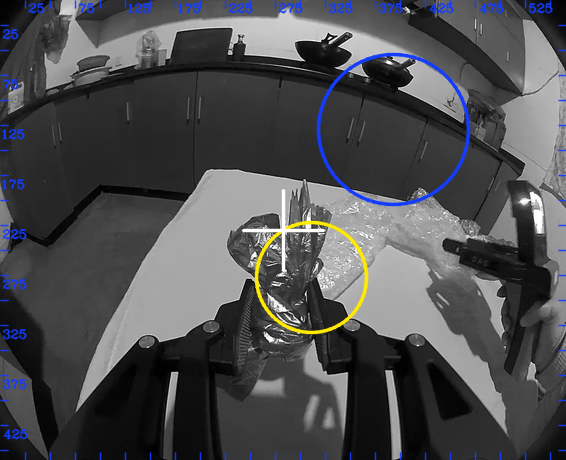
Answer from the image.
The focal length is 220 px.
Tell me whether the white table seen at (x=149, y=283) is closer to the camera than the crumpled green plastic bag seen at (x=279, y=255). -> no
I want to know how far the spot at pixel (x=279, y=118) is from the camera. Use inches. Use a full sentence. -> The depth at the spot at pixel (x=279, y=118) is 34.8 inches.
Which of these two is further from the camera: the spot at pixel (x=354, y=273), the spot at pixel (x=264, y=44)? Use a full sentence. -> Given the spot at pixel (x=354, y=273) and the spot at pixel (x=264, y=44), the farther one from the lens is the spot at pixel (x=264, y=44).
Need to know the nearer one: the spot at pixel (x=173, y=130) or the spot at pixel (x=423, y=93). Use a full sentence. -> Of the spot at pixel (x=173, y=130) and the spot at pixel (x=423, y=93), the one in front from the camera's view is the spot at pixel (x=173, y=130).
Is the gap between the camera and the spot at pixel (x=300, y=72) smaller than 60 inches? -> yes
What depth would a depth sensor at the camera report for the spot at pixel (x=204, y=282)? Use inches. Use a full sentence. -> The camera's distance to the spot at pixel (x=204, y=282) comes out to 7.8 inches.
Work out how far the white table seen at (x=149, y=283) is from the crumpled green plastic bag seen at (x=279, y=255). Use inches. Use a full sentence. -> Taking depth into account, the white table seen at (x=149, y=283) and the crumpled green plastic bag seen at (x=279, y=255) are 6.1 inches apart.
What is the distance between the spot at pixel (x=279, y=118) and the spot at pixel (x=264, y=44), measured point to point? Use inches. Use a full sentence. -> The direct distance between the spot at pixel (x=279, y=118) and the spot at pixel (x=264, y=44) works out to 29.0 inches.
